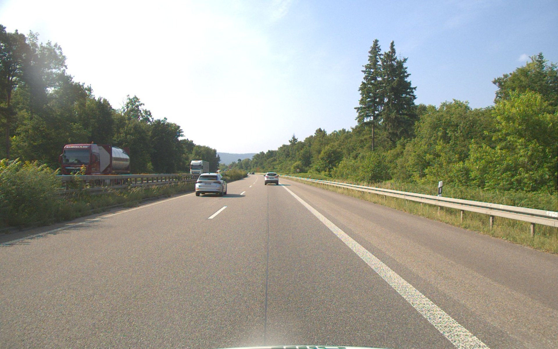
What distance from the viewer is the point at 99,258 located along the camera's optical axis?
340 inches

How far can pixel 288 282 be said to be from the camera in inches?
267

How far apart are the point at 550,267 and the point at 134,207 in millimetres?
17794

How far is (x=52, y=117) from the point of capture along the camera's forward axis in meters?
74.0

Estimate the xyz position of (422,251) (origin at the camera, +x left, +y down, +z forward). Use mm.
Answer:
(-2849, 1555, 9605)

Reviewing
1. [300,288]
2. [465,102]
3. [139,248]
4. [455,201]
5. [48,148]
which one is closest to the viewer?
[300,288]

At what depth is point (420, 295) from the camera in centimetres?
608

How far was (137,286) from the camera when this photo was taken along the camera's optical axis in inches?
253

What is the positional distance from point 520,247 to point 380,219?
651 centimetres

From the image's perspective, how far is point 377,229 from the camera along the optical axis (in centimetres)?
1340

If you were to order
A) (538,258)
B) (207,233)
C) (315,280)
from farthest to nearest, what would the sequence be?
(207,233), (538,258), (315,280)

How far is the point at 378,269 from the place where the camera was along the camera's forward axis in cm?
783

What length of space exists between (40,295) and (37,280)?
943mm

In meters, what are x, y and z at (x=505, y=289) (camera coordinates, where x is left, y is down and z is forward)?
(-3.04, 1.53, 6.42)

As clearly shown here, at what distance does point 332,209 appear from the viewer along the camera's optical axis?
20.5m

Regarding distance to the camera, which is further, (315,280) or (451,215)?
(451,215)

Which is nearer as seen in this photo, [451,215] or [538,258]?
[538,258]

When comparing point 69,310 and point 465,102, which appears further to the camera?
point 465,102

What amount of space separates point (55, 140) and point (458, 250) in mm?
71724

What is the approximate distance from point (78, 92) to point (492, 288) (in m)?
76.1

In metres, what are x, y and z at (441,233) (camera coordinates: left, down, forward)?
(-4.25, 1.59, 12.63)

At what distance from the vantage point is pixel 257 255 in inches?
349

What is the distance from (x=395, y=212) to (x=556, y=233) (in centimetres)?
922
